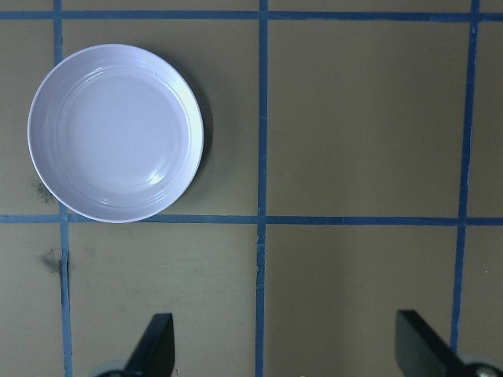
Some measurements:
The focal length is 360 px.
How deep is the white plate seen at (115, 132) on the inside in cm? 2.3 cm
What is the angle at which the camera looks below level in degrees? 85 deg
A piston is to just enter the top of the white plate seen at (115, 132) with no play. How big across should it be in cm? 18.7 cm
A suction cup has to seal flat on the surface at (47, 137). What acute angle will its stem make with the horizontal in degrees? 52 deg
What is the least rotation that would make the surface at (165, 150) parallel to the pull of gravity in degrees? 90 deg
